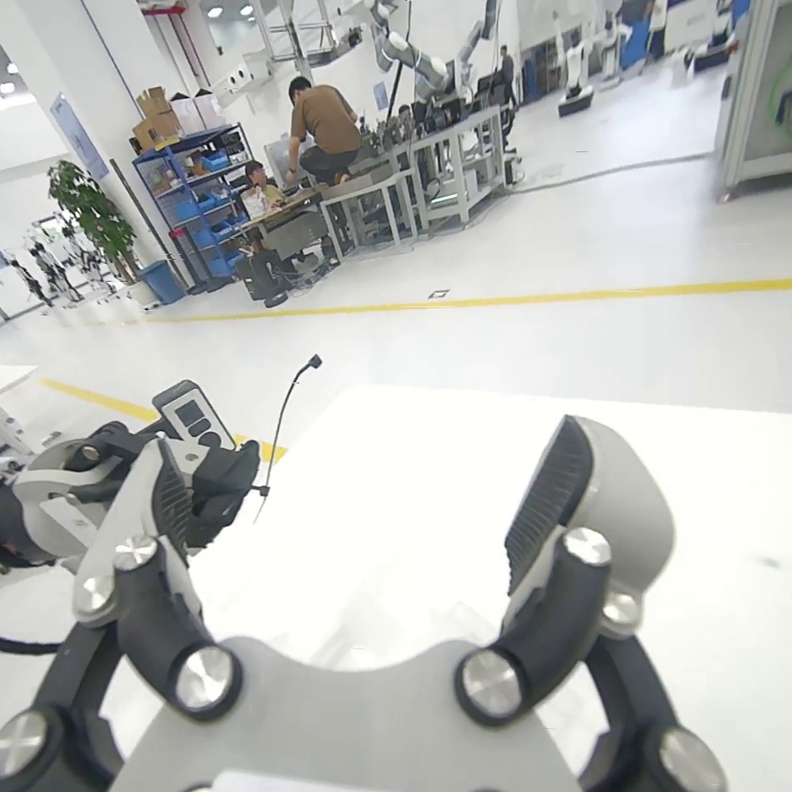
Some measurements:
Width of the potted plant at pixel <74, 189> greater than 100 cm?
No
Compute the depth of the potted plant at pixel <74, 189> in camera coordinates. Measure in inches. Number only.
172.0
